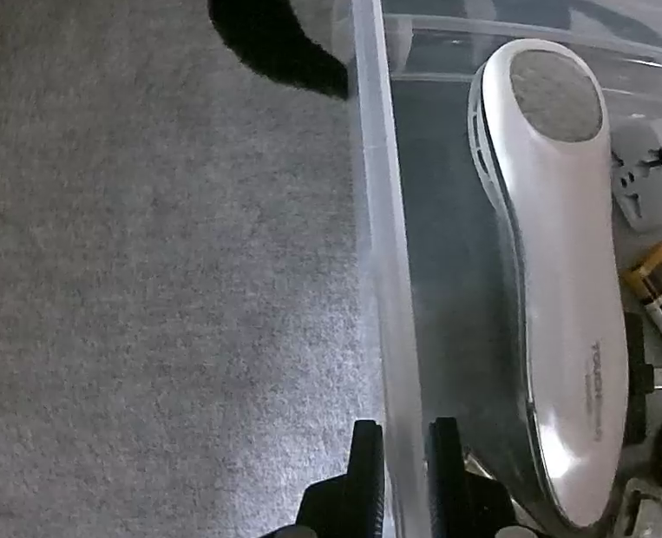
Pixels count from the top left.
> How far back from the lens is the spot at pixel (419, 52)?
Somewhere near 17.2 cm.
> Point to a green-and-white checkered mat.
I don't see any green-and-white checkered mat in this image.
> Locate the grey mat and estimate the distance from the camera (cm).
(148, 263), 15.9 cm
